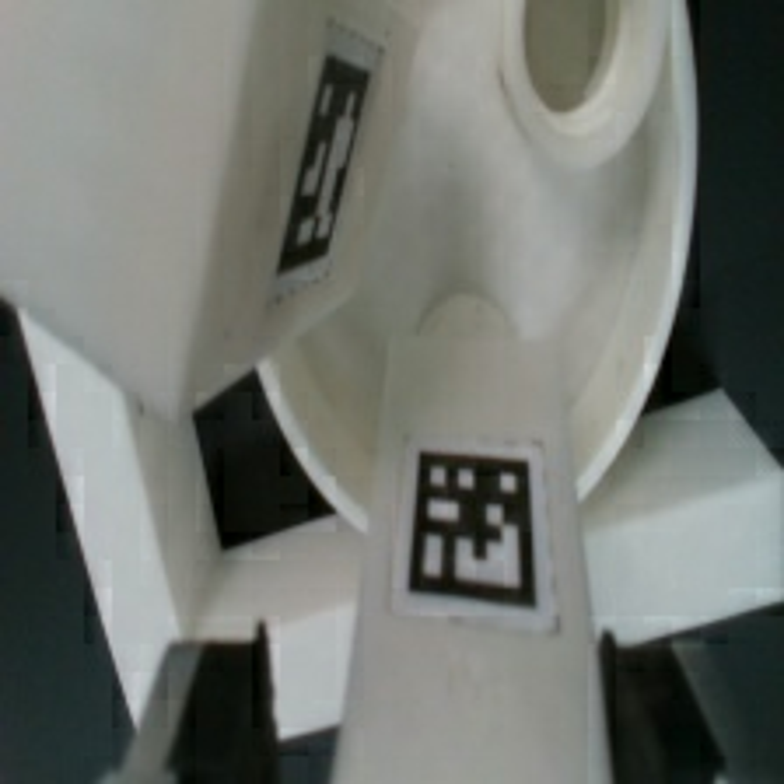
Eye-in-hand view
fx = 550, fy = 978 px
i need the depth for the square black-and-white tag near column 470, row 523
The camera is 9.6 cm from the square black-and-white tag near column 470, row 523.

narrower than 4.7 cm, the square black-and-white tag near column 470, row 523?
yes

